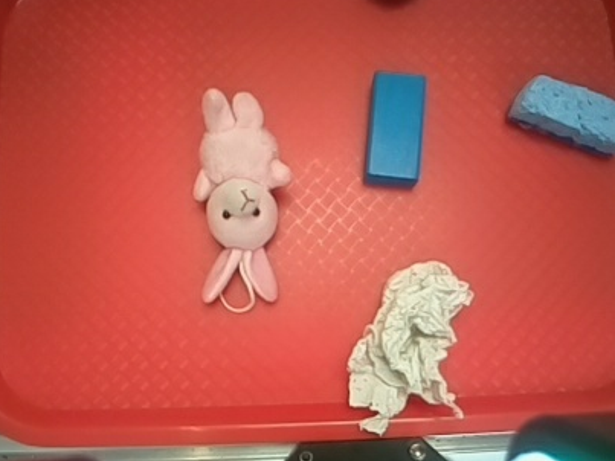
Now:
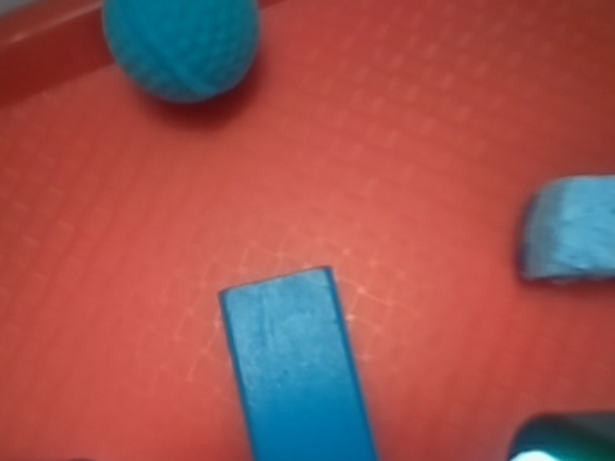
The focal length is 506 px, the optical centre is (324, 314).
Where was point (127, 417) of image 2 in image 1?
[311, 117]
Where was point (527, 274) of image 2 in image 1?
[509, 115]
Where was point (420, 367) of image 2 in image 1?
[448, 141]
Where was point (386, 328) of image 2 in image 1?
[438, 120]
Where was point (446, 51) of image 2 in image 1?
[509, 10]
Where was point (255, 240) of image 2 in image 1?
[393, 63]
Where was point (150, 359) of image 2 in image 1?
[329, 97]
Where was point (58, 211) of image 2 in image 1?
[306, 20]
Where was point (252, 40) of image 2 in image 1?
out of view
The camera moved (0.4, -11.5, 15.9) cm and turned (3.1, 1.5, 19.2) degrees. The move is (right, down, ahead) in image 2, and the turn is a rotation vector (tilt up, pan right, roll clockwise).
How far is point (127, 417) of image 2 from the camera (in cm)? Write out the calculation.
Match in image 1: (311, 117)
Lens distortion: small
With the camera's turn undone = (311, 117) rotated by (-3.1, -1.5, -19.2) degrees = (240, 164)
Shift in y = 164 − 417 = -253 px
Pixels from centre = 164 − 314 = -150 px
Depth = (focal length × move down − pixels from centre × move ahead) ÷ shift = (506 × (-11.5) − (-150) × 15.9) ÷ (-253) = (-5819 − (-2385)) ÷ (-253) = -3434 ÷ (-253) = 13.6 cm
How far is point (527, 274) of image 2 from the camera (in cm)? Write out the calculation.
Match in image 1: (509, 115)
Lens distortion: small
With the camera's turn undone = (509, 115) rotated by (-3.1, -1.5, -19.2) degrees = (422, 101)
Shift in y = 101 − 274 = -173 px
Pixels from centre = 101 − 314 = -213 px
Depth = (focal length × move down − pixels from centre × move ahead) ÷ shift = (506 × (-11.5) − (-213) × 15.9) ÷ (-173) = (-5819 − (-3386.7)) ÷ (-173) = -2432.3 ÷ (-173) = 14.1 cm
